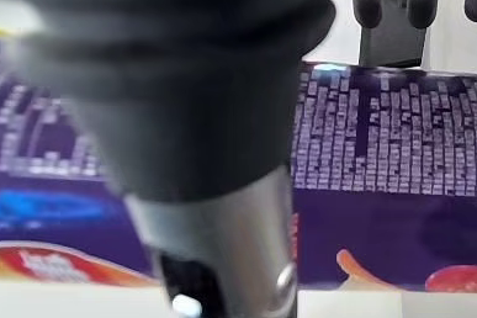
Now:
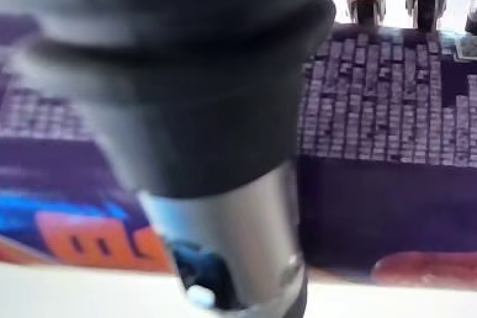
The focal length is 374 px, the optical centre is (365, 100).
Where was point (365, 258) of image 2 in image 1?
moved
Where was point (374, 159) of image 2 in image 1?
moved
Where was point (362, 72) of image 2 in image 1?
moved
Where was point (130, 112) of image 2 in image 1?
on the gripper
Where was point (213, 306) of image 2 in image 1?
on the gripper
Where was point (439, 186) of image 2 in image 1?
moved
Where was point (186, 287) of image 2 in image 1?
on the gripper
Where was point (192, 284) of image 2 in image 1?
on the gripper
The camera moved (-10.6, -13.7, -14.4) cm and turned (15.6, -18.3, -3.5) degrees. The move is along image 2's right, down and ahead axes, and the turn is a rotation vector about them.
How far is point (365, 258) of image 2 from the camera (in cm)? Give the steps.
In image 1: it moved, so can't triangulate
Depth ≈ 9.1 cm
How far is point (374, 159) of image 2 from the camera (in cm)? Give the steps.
In image 1: it moved, so can't triangulate
Depth ≈ 8.9 cm
